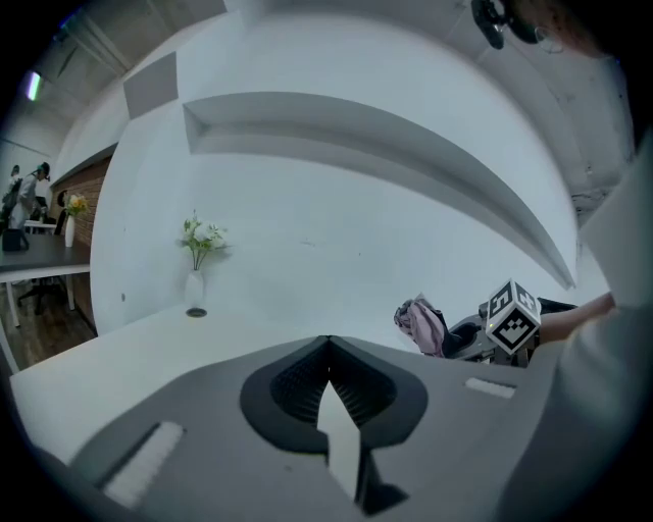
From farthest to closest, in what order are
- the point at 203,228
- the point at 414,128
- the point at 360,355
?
the point at 414,128 > the point at 203,228 > the point at 360,355

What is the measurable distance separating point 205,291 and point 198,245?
0.743ft

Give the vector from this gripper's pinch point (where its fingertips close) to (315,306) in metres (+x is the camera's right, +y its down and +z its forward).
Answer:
(-0.044, 0.101, 0.387)

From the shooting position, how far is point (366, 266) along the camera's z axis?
50.5cm

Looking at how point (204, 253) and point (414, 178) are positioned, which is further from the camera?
point (414, 178)

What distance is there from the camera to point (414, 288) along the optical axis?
521 millimetres

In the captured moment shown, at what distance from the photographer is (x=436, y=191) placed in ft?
1.69

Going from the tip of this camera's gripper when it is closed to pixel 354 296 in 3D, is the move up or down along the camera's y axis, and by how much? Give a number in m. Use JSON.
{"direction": "down", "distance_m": 0.069}

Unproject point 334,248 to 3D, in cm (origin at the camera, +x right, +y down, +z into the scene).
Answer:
(2.4, -3.8, 49.6)

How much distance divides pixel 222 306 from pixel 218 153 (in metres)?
0.58

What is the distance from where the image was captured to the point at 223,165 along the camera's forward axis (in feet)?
1.50

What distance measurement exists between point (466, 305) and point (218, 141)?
1.28 meters

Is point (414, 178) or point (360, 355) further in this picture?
point (414, 178)

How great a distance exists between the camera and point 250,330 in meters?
0.45

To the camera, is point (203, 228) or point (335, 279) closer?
point (203, 228)

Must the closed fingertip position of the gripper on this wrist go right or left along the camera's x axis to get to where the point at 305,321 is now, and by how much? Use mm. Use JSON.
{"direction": "left", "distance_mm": 79}

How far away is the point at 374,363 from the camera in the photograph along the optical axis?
0.07 m

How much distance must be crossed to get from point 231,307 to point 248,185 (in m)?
0.43

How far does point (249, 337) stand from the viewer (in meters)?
0.43

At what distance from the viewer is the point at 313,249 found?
1.614 feet

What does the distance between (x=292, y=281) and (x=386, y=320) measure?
0.36 metres

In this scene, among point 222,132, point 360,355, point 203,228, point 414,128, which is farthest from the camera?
point 222,132

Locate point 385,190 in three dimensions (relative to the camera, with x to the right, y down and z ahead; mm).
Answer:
(208, -249, 501)

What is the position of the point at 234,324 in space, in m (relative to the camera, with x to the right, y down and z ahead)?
(-0.297, 0.209, 0.431)

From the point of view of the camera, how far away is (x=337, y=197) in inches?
19.34

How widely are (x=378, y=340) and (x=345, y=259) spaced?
1.066 ft

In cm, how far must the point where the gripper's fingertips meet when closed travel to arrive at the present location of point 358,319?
44.0
